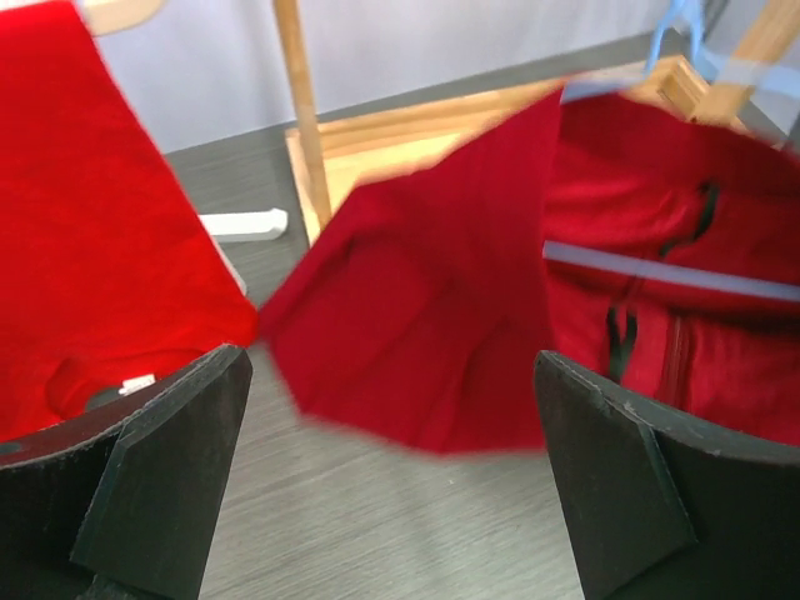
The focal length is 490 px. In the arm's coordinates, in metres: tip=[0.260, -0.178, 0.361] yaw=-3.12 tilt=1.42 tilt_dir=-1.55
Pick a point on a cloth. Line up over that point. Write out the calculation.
Cloth: at (120, 293)
Spot straight below the gripper: (391, 520)
Gap right in the picture ~ -0.199 m
Gap up in the picture ~ 0.132 m
Picture right, in the arm's axes = (cos(yaw), sin(yaw)) = (cos(-3.12), sin(-3.12)) = (-1.000, -0.022)
Picture up, in the arm's axes = (-sin(yaw), cos(yaw)) = (0.022, -1.000)
Move = gap right * picture right + gap up * picture up = -0.199 * (-1.000, -0.022) + 0.132 * (0.022, -1.000) = (0.202, -0.128) m
New position = tip + move = (0.260, -0.178) + (0.202, -0.128) = (0.462, -0.306) m
Distance to move = sqrt(0.202**2 + (-0.128)**2) = 0.239 m
Already lined up (within 0.02 m)? 0.239 >= 0.02, so no
